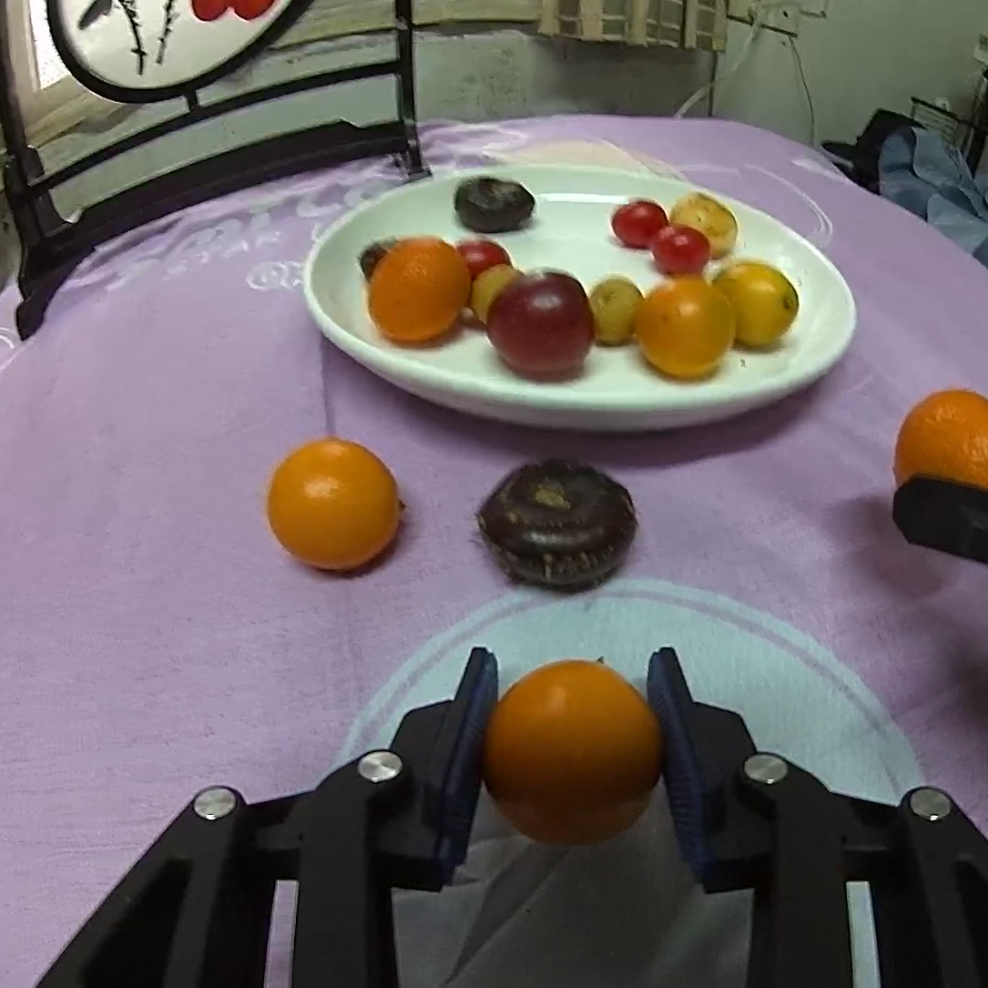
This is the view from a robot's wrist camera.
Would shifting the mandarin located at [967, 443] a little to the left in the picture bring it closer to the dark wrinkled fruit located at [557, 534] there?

yes

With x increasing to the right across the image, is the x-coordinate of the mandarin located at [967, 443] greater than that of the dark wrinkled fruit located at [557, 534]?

yes

